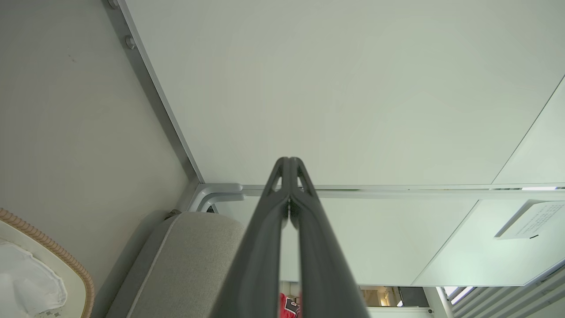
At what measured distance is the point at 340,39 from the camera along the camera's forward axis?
51.2 cm

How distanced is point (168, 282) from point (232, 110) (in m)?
0.487

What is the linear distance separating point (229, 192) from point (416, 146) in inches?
27.88

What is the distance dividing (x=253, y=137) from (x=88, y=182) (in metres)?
0.445

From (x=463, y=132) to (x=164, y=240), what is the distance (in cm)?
93.4

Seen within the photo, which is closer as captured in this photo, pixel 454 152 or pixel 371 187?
pixel 454 152

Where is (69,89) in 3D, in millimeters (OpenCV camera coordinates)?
(-467, -138, 448)

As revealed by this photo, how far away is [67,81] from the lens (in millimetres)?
442

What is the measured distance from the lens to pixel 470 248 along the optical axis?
3.311ft

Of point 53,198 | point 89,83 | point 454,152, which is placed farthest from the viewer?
point 454,152

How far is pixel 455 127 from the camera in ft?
2.066

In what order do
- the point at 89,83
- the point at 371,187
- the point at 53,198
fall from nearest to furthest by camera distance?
the point at 53,198 → the point at 89,83 → the point at 371,187

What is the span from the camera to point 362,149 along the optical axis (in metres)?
0.714

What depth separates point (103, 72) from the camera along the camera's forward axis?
530 mm

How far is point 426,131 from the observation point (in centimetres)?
64.7

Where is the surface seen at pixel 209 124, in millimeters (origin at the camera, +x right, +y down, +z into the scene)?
(-241, -92, 701)

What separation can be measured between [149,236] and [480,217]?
49.67 inches

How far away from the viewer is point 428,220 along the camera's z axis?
89.8 centimetres

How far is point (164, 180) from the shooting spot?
2.521 feet

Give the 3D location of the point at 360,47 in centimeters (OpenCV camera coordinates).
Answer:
(18.9, -25.5, 51.9)

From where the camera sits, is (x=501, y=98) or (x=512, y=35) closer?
(x=512, y=35)

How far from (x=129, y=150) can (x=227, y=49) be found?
1.325 feet

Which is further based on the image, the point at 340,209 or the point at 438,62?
the point at 340,209
